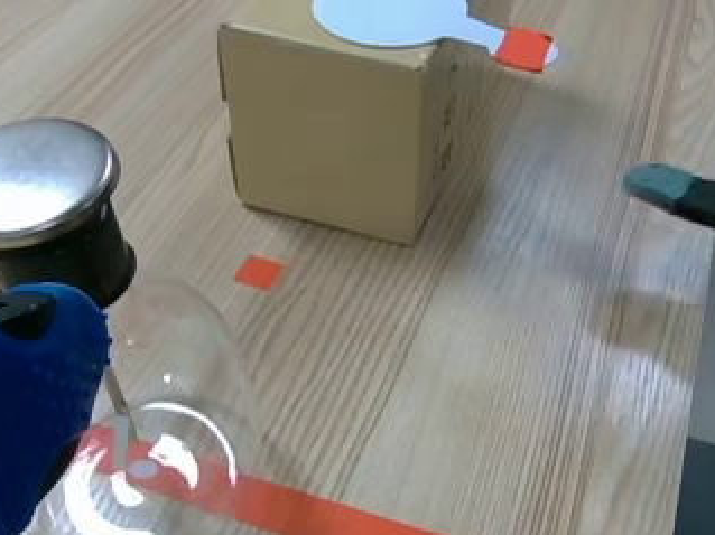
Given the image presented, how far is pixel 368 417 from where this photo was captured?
1.203 feet

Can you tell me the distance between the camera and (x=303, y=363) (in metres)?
0.388

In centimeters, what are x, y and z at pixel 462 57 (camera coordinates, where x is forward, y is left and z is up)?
(43.3, -5.2, 10.3)

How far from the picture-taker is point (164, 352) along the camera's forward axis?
287 millimetres

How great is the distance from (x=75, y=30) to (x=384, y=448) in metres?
0.391

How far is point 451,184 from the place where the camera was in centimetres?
47.8

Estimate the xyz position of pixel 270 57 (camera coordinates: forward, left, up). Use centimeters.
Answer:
(39.1, 3.8, 9.3)

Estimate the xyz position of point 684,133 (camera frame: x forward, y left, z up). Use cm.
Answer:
(50.7, -19.1, 7.8)

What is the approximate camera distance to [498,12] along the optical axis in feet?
1.603

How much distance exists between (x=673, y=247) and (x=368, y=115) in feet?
0.558

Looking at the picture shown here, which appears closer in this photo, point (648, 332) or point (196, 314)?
point (196, 314)

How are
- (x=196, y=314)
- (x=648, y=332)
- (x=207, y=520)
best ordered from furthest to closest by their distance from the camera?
1. (x=648, y=332)
2. (x=207, y=520)
3. (x=196, y=314)

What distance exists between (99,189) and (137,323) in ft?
0.178

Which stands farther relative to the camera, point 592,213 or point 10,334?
point 592,213

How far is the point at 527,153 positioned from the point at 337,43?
0.523 feet

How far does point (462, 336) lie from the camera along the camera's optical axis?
1.306 feet

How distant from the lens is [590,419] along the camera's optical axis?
0.362 m

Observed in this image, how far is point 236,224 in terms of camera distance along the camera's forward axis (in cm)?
45.4

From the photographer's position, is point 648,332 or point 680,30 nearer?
point 648,332

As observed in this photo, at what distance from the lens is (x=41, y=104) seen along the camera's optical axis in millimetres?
535

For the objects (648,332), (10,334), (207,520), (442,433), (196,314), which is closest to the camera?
(10,334)

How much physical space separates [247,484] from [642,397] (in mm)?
169

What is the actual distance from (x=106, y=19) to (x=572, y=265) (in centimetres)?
37.1
